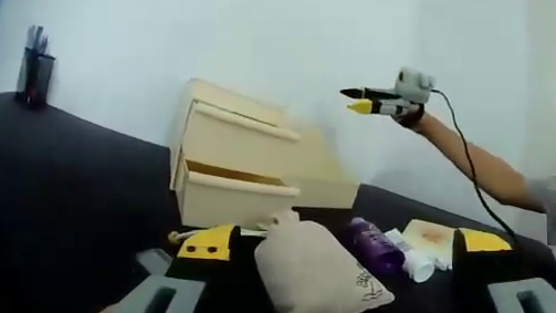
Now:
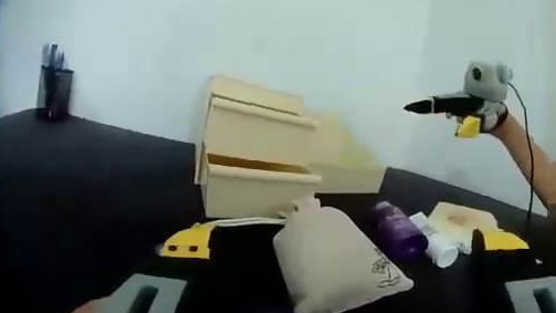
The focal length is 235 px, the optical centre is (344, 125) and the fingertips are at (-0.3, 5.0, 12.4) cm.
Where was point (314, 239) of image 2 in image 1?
[298, 251]
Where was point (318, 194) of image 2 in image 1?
[295, 207]
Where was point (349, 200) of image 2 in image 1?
[325, 215]
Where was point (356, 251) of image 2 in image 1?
[340, 264]
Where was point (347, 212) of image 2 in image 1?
[327, 227]
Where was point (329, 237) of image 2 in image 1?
[314, 249]
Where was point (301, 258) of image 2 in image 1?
[285, 270]
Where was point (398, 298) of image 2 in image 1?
[381, 310]
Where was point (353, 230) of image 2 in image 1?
[335, 244]
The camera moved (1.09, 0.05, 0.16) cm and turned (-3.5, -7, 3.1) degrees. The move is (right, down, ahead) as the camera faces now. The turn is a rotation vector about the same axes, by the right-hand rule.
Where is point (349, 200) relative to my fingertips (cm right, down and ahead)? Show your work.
In image 1: (325, 215)
Lens distortion: small
Corrected for the turn = (325, 215) rotated by (3.5, 7, -3.1) degrees = (358, 199)
Disparity in x = 358 - 349 = 9 px, too small to triangulate
Depth by eye: about 37.7 cm
Right of the camera: about 1.0 cm
Down from the camera: about 12.5 cm
From the fingertips = (right, down, depth) - fingertips = (1.0, 12.5, 37.7) - (-0.3, 5.0, 12.4) = (1.3, 7.5, 25.3) cm
Is that point where the fingertips would close? no
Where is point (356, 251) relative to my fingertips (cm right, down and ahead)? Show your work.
In image 1: (340, 264)
Lens distortion: noticeable, but triangulation still works here
Corrected for the turn = (340, 264) rotated by (3.5, 7, -3.1) degrees = (375, 245)
Disparity in x = 375 - 356 = 19 px
Pixels from centre = 375 - 344 = 31 px
Depth = (focal length * move right - pixels from centre * move ahead) / disparity = (235 * 1.09 - 31 * 0.16) / 19 = (256.15 - 4.96) / 19 = 251.19 / 19 = 13.2 cm
Right of the camera: about 0.8 cm
Down from the camera: about 7.9 cm
From the fingertips = (right, down, depth) - fingertips = (0.8, 7.9, 13.2) - (-0.3, 5.0, 12.4) = (1.1, 2.9, 0.8) cm
Is that point where the fingertips would close? no
